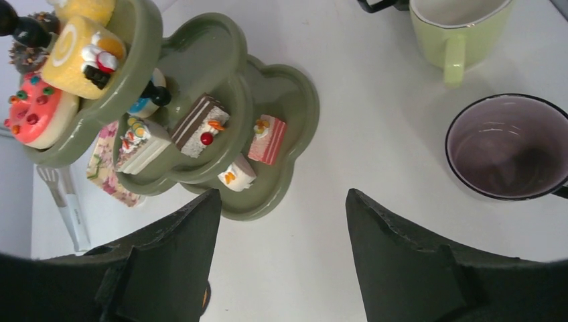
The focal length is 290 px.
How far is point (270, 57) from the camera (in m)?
0.476
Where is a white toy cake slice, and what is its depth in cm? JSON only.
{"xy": [147, 141], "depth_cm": 33.1}
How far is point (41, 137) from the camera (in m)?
0.236
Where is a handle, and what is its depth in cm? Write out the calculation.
Position in the image: (454, 65)
Edge pixels: (453, 87), (456, 35)
Apparent span = √((456 − 453)² + (87 − 35)²) = 52 px
Physical span ≈ 4.4 cm
Depth = focal length × physical span ÷ apparent span = 290 × 4.4 ÷ 52 = 24.5 cm
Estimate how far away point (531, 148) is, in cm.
27.8
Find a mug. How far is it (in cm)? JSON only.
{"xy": [508, 132], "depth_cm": 29.2}
